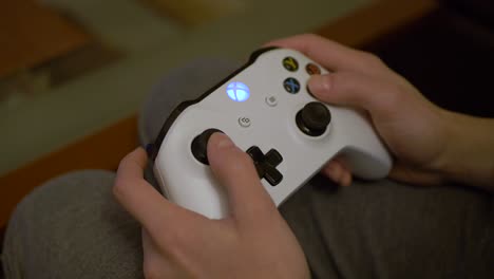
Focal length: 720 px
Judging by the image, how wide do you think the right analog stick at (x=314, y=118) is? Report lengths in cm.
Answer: 1.9
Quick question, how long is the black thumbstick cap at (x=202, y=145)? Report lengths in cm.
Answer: 1.8
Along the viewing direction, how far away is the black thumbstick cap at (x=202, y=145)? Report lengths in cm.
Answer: 40.0
